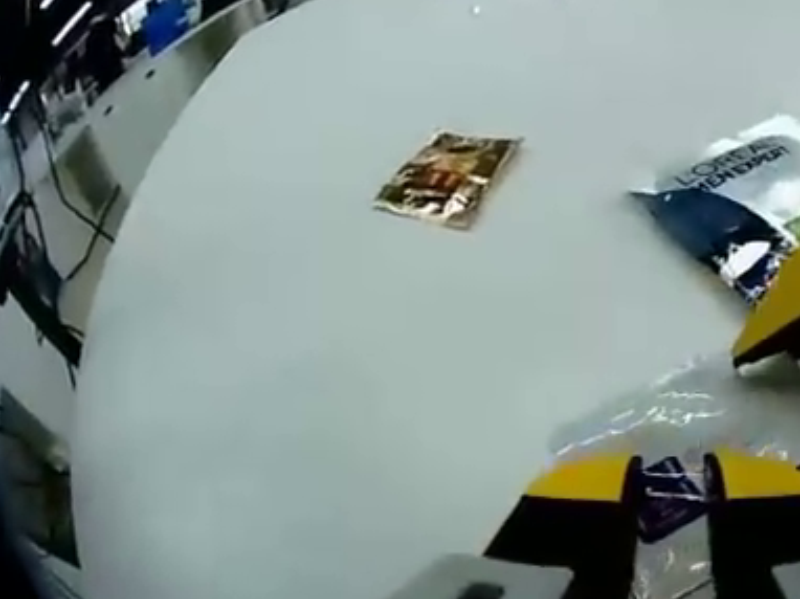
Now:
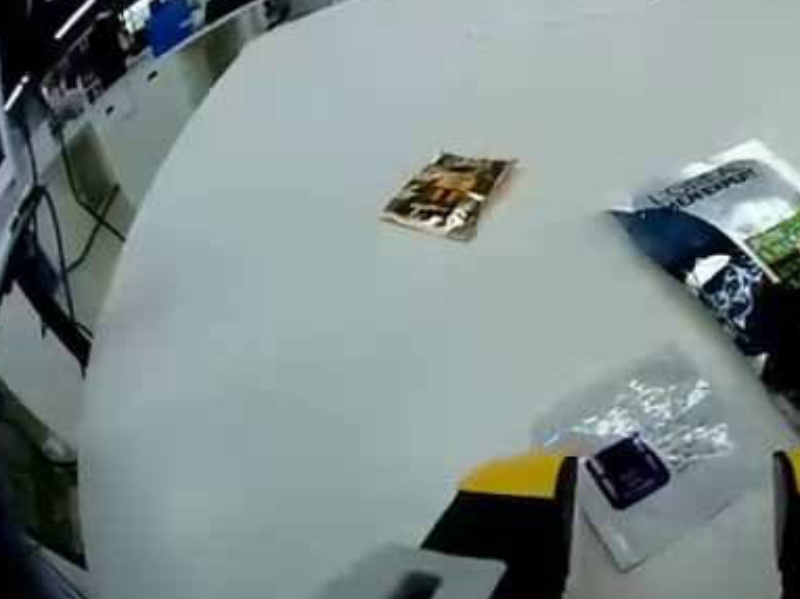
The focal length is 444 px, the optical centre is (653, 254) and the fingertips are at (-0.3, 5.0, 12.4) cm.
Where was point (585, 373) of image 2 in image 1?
[610, 376]
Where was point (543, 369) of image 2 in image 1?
[561, 375]
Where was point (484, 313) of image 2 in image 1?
[491, 311]
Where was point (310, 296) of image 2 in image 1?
[300, 296]
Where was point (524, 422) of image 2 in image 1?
[543, 431]
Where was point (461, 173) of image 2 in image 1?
[461, 153]
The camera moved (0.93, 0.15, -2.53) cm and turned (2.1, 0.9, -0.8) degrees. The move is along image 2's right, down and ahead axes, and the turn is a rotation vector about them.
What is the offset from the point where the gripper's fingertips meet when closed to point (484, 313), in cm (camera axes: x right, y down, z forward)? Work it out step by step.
In image 1: (491, 311)
Lens distortion: small
Without the rotation = (491, 311) rotated by (-2.1, -0.9, 0.8) degrees = (481, 326)
Parallax in y = 326 - 313 = 13 px
Pixels from centre = 326 - 254 = 72 px
Depth = (focal length * move down - pixels from centre * move ahead) / parallax = (444 * 0.15 - 72 * (-2.53)) / 13 = (66.6 - (-182.16)) / 13 = 248.76 / 13 = 19.1 cm
Right of the camera ≈ -7.8 cm
Down from the camera ≈ 2.7 cm
From the fingertips = (right, down, depth) - fingertips = (-7.8, 2.7, 19.1) - (-0.3, 5.0, 12.4) = (-7.5, -2.3, 6.7) cm
Is that point where the fingertips would close? no
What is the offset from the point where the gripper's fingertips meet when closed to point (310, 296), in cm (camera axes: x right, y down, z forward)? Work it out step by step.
In image 1: (300, 296)
Lens distortion: too large to triangulate
Estimated depth ≈ 17.9 cm
Right of the camera ≈ -17.8 cm
Down from the camera ≈ 2.2 cm
From the fingertips = (right, down, depth) - fingertips = (-17.8, 2.2, 17.9) - (-0.3, 5.0, 12.4) = (-17.5, -2.8, 5.5) cm
Is that point where the fingertips would close? no
